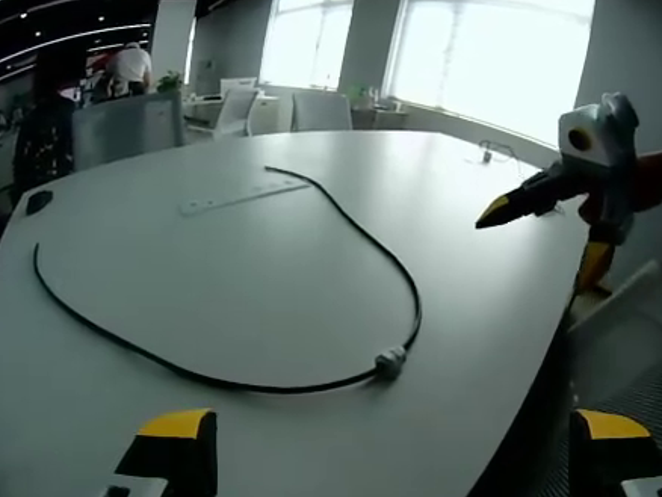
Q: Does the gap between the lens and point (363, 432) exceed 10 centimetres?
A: Yep
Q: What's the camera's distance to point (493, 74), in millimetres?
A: The camera is 2132 millimetres from point (493, 74).
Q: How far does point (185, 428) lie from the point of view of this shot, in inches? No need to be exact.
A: The camera is 3 inches from point (185, 428).
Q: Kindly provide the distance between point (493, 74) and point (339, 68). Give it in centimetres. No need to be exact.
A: Straight line: 196 centimetres.
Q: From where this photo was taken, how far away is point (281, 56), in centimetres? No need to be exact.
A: Maybe 424 centimetres.
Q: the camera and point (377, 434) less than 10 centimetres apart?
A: Nope
